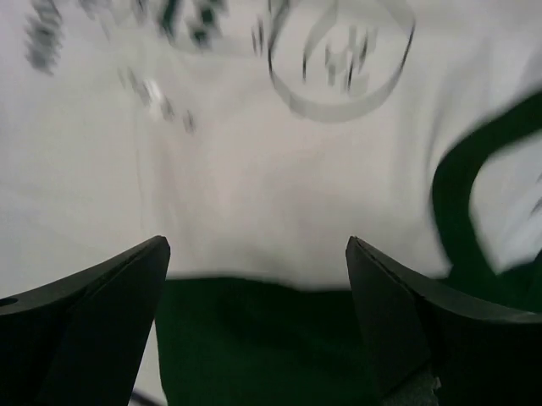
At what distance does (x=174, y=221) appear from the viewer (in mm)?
274

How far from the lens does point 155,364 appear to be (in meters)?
0.303

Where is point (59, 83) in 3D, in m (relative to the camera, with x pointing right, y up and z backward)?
(-0.184, 0.109, -0.285)

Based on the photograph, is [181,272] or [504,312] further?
[181,272]

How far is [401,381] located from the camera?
8.9 centimetres

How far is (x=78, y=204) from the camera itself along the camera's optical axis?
29.8 cm

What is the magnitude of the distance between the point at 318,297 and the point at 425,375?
0.180m

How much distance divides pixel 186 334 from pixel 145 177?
137 millimetres

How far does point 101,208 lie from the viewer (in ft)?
0.957

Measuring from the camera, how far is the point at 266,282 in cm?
26.2

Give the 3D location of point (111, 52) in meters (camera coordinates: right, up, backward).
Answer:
(-0.131, 0.127, -0.269)

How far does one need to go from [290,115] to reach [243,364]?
20.2 centimetres

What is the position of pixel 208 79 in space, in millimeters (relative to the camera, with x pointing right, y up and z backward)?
(-48, 98, -251)

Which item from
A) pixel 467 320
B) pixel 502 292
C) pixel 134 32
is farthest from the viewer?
pixel 134 32

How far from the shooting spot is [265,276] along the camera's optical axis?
26.2 cm

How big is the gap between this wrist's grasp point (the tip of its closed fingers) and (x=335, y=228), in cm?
10.8

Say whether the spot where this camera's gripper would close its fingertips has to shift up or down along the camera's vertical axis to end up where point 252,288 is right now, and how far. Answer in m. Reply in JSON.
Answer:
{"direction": "down", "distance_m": 0.047}

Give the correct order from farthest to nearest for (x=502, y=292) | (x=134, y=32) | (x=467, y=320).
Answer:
(x=134, y=32), (x=502, y=292), (x=467, y=320)

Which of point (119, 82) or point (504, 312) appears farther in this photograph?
point (119, 82)

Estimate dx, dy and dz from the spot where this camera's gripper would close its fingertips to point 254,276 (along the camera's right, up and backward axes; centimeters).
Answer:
(-0.7, -3.8, -11.5)

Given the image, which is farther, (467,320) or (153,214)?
(153,214)

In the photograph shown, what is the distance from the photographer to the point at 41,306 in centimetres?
7.1

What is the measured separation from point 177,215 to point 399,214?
172 mm

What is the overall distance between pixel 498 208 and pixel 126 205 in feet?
0.926

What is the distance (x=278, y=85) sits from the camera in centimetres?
23.9

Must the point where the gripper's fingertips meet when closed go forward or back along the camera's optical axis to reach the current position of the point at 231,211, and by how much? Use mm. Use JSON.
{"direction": "forward", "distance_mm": 112}

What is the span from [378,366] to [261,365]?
0.599 feet
